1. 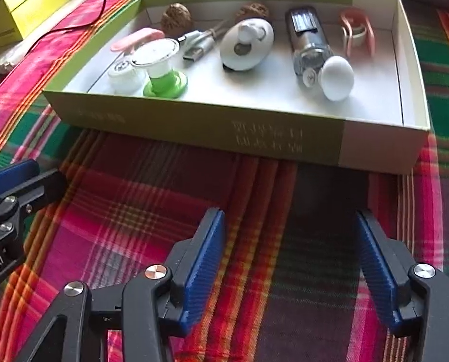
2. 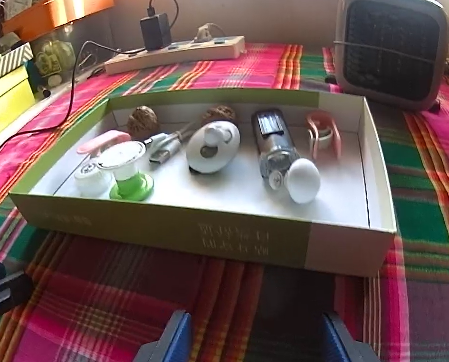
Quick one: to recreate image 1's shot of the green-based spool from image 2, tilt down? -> yes
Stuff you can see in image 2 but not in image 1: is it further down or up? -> up
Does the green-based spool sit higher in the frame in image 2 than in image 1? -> no
